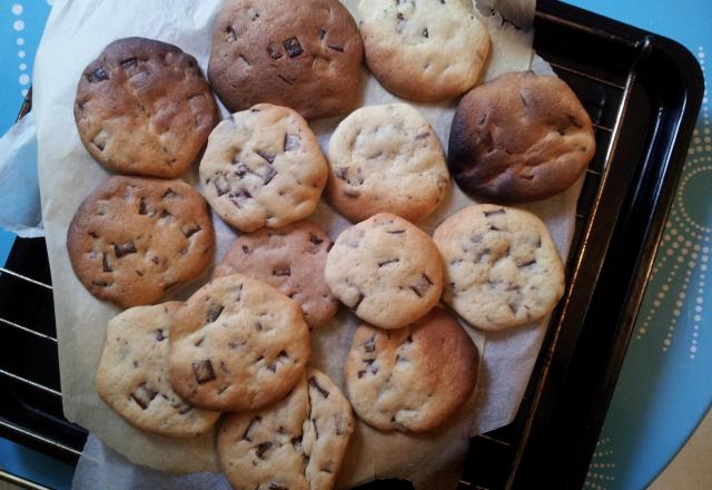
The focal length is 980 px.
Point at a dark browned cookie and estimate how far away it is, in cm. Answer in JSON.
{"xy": [139, 238], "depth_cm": 53.7}
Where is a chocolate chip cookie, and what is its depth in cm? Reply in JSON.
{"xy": [145, 108], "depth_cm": 54.3}
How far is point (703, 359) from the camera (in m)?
0.58
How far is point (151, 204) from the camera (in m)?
0.54
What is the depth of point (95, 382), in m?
0.53
